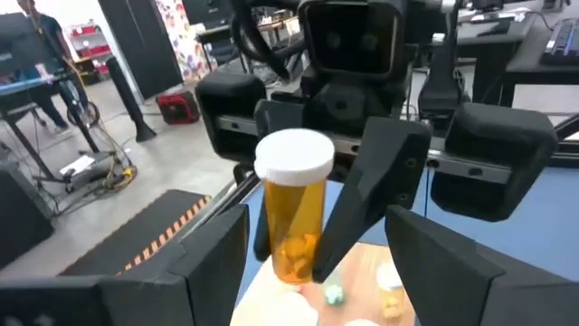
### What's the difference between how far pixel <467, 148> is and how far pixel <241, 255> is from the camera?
About 5.4 centimeters.

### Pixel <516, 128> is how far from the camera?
About 12.4 centimeters.

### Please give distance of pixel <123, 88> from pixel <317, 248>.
About 384.8 centimeters.

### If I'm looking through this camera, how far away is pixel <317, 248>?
About 11.8 centimeters.

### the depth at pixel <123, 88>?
About 331.7 centimeters.

